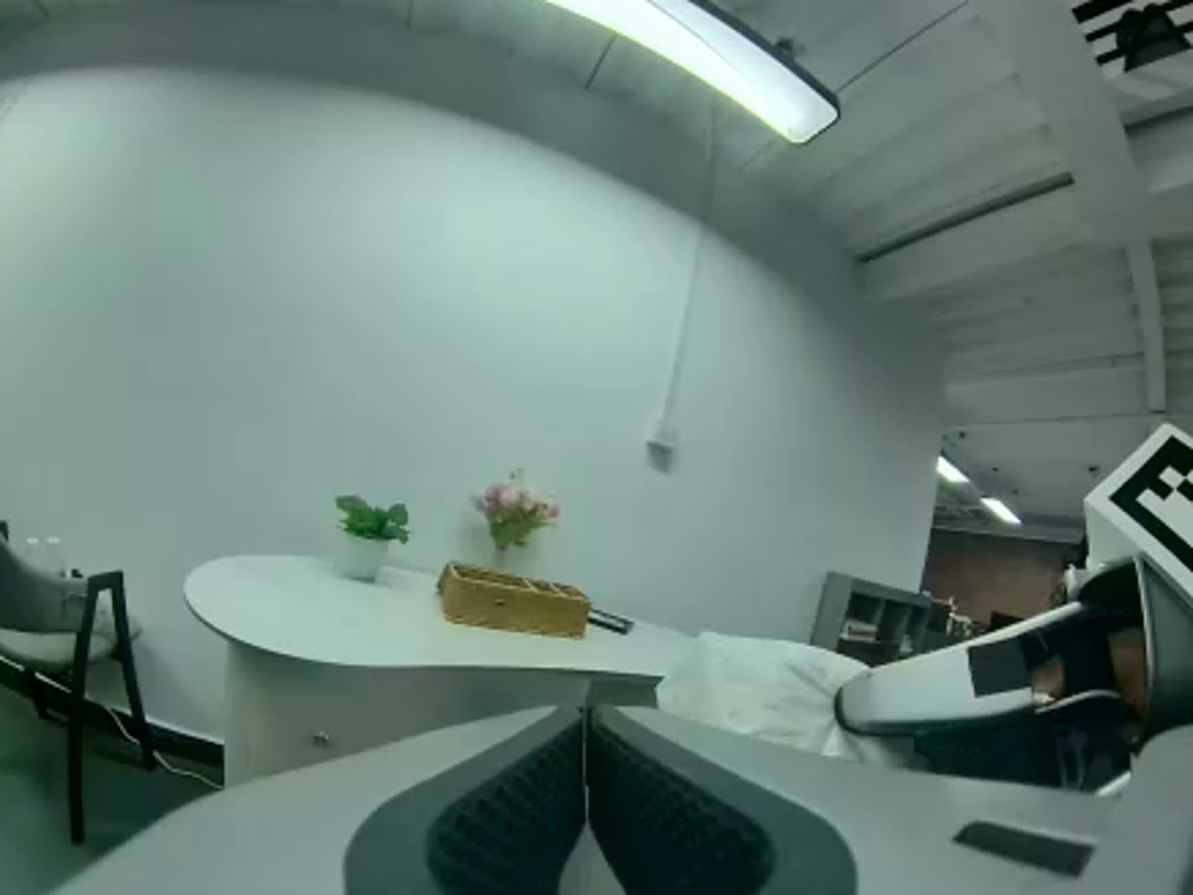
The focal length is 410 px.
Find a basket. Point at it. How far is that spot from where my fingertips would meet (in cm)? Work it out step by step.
Where the fingertips would meet: at (614, 701), depth ≈ 11.0 cm
Basket: at (480, 598), depth ≈ 82.9 cm
Ahead = object depth - fingertip depth = 82.9 - 11.0 = 71.9 cm
Right of the fingertips ≈ -22.6 cm
Down from the fingertips ≈ 12.6 cm
Total distance = √(ahead² + right² + down²) = √(71.9² + (-22.6)² + 12.6²) = 76.4 cm
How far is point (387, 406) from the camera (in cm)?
108.6
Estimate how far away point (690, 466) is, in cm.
148.6
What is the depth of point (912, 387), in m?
2.119
